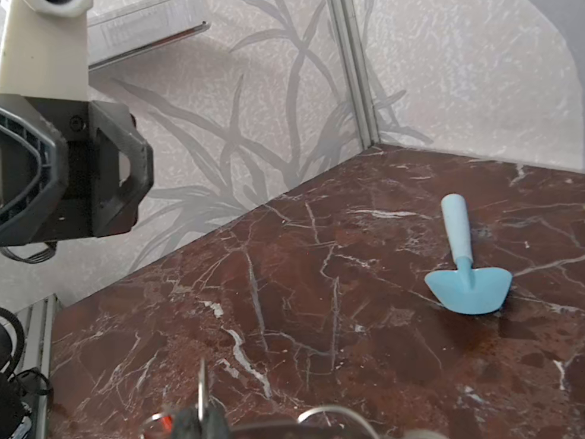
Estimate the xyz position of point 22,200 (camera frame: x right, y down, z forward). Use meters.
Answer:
(-0.108, -0.007, 0.141)

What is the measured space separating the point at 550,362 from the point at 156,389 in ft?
1.18

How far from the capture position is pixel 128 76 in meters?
0.67

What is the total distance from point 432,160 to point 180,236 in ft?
1.56

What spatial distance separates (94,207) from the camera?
19.3cm

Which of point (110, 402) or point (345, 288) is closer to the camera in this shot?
point (110, 402)

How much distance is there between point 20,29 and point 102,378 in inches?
16.52

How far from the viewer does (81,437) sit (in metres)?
0.40

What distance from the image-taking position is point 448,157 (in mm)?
747

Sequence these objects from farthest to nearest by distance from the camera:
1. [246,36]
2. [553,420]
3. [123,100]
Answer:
[246,36]
[123,100]
[553,420]

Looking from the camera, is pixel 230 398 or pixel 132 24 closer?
pixel 230 398

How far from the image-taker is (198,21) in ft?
1.98

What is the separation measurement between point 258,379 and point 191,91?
51.9 centimetres

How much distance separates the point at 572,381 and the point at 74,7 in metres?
0.42

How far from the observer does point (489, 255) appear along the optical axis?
0.51 metres

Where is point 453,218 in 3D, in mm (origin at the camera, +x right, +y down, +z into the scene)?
(181, -3, 537)

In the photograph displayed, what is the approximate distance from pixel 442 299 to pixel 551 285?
0.10 metres

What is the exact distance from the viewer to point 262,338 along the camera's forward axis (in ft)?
1.53

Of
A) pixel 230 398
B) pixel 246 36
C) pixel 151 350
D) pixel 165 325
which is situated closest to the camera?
pixel 230 398

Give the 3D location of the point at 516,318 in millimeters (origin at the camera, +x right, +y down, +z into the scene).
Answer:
(191, 81, 425)

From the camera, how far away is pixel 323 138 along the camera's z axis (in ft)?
3.00

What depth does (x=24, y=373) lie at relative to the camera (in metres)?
0.48

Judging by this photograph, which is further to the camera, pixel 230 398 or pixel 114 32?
pixel 114 32
